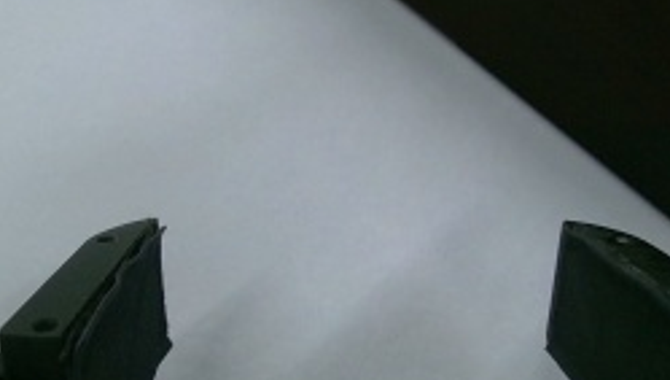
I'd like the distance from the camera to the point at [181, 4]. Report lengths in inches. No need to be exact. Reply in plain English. The point at [181, 4] has a depth from the camera of 7 in.
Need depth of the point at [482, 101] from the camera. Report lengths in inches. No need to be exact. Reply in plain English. The point at [482, 101] has a depth from the camera of 7 in.
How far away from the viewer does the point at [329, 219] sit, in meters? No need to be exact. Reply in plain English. Looking through the camera, the point at [329, 219] is about 0.14 m away.
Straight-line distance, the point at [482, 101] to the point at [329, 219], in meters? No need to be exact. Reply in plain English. Between the point at [482, 101] and the point at [329, 219], the distance is 0.06 m.
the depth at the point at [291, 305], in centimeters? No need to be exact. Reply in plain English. The point at [291, 305] is at a depth of 13 cm.
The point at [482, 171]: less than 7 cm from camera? No.
